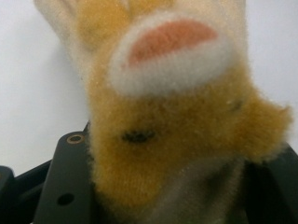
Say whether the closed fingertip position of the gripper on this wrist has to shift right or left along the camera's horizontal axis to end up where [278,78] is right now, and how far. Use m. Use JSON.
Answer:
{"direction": "right", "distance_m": 0.089}

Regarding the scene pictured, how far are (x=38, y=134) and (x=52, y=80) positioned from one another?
0.038 metres

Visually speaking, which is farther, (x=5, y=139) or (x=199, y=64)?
(x=5, y=139)

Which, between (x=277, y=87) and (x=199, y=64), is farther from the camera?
(x=277, y=87)

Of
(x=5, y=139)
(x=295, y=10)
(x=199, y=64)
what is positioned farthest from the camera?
(x=295, y=10)

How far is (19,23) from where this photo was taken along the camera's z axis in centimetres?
14.5

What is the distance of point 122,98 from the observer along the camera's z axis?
1.97 inches

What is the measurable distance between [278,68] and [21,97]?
0.593 ft

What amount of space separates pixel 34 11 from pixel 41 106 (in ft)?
0.234

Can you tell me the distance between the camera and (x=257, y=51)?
0.147m

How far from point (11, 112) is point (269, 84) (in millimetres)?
179

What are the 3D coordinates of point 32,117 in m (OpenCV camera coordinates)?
(-0.078, 0.004, 0.134)

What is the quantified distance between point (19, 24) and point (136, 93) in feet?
0.475

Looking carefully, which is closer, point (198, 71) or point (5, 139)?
point (198, 71)

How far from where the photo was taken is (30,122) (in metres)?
0.133

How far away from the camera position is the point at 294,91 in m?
0.143

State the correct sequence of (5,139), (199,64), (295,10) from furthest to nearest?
(295,10)
(5,139)
(199,64)

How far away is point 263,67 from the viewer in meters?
0.145

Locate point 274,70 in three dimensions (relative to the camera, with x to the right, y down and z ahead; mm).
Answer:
(91, -30, 145)

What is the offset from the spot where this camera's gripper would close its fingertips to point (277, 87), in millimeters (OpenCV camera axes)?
(87, -13, 35)

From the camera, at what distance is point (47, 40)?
0.472 ft

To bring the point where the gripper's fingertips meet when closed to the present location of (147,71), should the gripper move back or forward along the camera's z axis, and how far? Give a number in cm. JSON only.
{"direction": "back", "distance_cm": 6.0}

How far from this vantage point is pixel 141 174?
0.055 m

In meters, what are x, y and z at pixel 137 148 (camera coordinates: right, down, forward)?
(-0.003, 0.010, 0.053)

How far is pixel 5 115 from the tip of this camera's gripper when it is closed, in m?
0.104

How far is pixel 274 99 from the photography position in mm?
141
